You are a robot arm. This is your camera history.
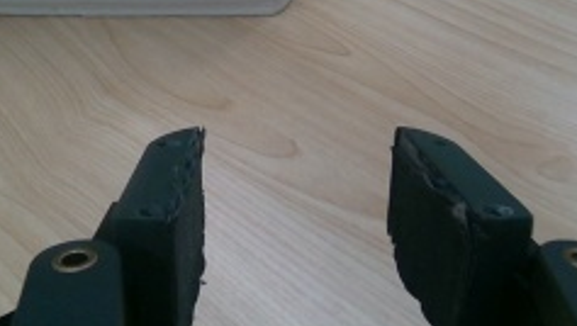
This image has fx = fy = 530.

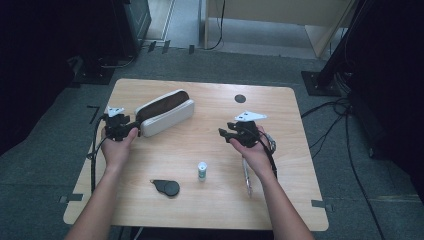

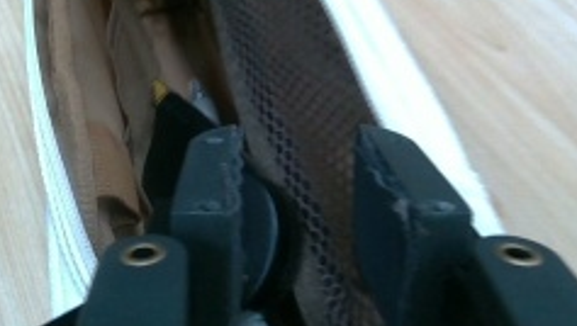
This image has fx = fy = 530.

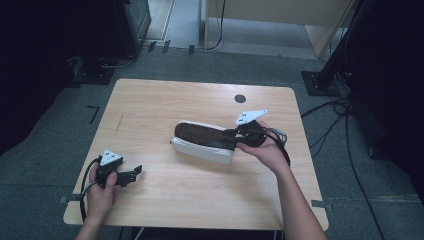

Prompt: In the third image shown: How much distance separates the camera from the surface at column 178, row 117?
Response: Approximately 18.7cm.

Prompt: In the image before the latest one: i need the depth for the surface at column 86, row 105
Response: About 14.0cm from the camera.

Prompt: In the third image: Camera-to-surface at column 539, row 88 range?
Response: About 25.7cm.

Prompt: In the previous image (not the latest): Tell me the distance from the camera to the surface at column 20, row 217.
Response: Depth: 22.0cm.

